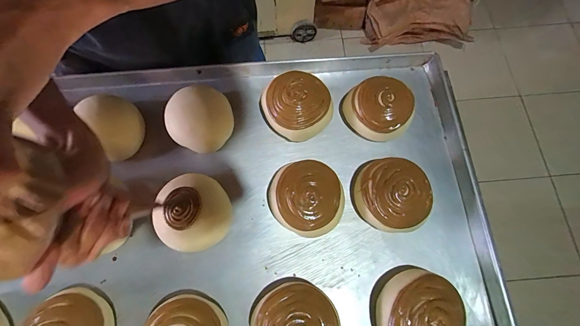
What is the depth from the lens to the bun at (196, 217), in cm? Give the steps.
Edges: (151, 212), (233, 212)
True span across the line of sight ≈ 10.2 cm
Span in pixels = 233 - 151 = 82 px
Focal length ≈ 300 px
Depth = focal length * true span / span in pixels = 300 * 10.2 / 82 = 37.3 cm
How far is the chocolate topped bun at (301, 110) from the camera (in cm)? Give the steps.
Edges: (260, 106), (333, 106)
True span across the line of sight ≈ 10.4 cm
Span in pixels = 333 - 260 = 73 px
Depth = focal length * true span / span in pixels = 300 * 10.4 / 73 = 42.7 cm
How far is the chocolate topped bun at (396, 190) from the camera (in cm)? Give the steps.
Edges: (350, 194), (433, 194)
True span across the line of sight ≈ 10.8 cm
Span in pixels = 433 - 350 = 83 px
Depth = focal length * true span / span in pixels = 300 * 10.8 / 83 = 39.0 cm
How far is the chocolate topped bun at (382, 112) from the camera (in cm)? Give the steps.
Edges: (340, 108), (415, 108)
True span across the line of sight ≈ 10.8 cm
Span in pixels = 415 - 340 = 75 px
Depth = focal length * true span / span in pixels = 300 * 10.8 / 75 = 43.2 cm
